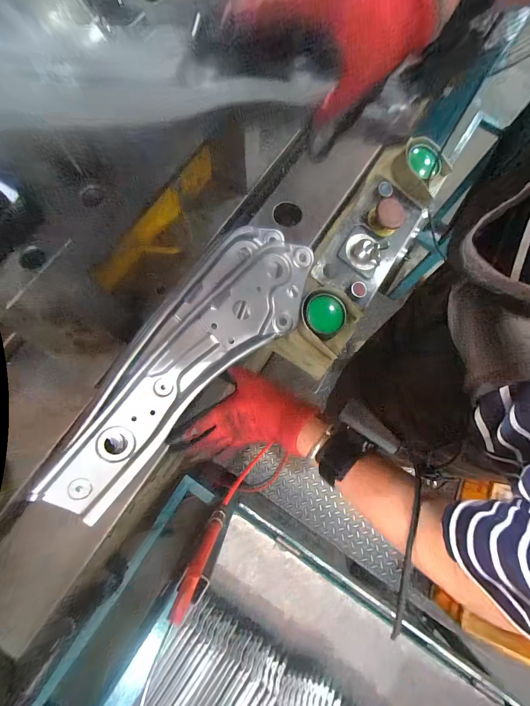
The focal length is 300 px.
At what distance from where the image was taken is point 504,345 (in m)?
0.196

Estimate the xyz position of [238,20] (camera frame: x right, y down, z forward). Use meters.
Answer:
(-0.018, -0.220, 0.200)

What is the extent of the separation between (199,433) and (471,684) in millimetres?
998

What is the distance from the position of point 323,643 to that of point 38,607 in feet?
2.254

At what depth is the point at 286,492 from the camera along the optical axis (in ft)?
3.760

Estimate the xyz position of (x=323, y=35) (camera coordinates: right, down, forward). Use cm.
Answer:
(4.1, -22.3, 21.2)

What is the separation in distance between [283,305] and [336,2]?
280 millimetres

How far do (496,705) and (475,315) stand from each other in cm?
107.8

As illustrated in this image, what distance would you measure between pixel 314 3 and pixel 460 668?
4.117 ft

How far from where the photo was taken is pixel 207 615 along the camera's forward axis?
2.304 feet

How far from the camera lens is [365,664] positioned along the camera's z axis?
74.1cm

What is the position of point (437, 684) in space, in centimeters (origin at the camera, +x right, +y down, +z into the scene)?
(42.0, 80.8, 73.3)

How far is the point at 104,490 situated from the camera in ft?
1.126

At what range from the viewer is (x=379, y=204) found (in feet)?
1.789

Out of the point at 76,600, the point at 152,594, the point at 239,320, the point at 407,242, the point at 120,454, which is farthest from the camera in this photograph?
the point at 152,594

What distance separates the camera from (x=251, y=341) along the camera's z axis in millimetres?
406

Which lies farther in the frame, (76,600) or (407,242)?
(407,242)

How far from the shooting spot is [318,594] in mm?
798

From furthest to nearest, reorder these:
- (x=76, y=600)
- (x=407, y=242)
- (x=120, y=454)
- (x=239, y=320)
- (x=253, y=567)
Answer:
(x=253, y=567)
(x=407, y=242)
(x=76, y=600)
(x=239, y=320)
(x=120, y=454)

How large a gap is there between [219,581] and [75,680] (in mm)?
494

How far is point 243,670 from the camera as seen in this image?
2.160ft

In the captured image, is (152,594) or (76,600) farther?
(152,594)
